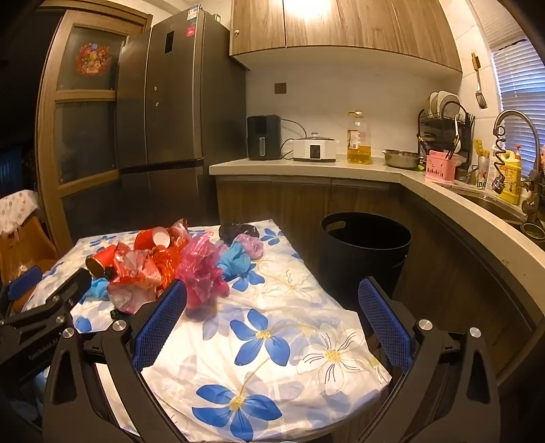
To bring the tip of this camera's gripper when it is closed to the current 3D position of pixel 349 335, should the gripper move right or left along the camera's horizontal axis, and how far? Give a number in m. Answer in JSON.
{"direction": "right", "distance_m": 0.112}

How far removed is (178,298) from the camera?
98mm

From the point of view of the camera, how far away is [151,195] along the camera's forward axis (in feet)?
3.659

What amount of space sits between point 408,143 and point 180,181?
154.0 cm

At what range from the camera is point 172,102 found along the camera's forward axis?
0.873 m

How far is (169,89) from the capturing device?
0.847m

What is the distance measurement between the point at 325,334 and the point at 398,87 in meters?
1.647

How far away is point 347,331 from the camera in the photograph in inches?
10.38

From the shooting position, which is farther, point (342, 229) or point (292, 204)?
point (292, 204)

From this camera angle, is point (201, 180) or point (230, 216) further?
point (230, 216)

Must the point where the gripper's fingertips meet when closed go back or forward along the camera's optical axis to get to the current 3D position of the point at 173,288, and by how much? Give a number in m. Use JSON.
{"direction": "back", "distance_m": 0.034}

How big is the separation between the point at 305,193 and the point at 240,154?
0.668 metres

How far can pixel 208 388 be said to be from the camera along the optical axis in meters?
0.198

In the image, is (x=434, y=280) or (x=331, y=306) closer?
(x=331, y=306)

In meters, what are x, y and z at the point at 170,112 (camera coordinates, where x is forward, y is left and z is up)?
(0.896, 0.526, 0.578)

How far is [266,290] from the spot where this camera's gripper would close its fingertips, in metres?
0.259

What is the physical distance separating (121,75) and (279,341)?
5.503ft

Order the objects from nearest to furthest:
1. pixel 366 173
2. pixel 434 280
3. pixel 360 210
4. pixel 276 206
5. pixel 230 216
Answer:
pixel 434 280
pixel 366 173
pixel 360 210
pixel 276 206
pixel 230 216

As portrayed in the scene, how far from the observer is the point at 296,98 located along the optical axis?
1.334 metres

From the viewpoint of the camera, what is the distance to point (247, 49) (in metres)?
0.968

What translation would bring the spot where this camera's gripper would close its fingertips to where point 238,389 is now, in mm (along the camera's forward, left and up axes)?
(72, 42, -172)

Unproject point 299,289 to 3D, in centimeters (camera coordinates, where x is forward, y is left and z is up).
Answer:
(38.0, -5.4, -12.5)

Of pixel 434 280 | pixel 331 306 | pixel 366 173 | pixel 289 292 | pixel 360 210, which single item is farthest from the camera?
pixel 360 210

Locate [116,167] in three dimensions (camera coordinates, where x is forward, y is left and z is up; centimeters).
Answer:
(118.3, 112.1, 40.6)

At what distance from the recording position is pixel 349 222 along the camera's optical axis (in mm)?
563

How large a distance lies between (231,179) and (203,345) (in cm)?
93.6

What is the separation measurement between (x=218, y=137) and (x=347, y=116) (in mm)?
898
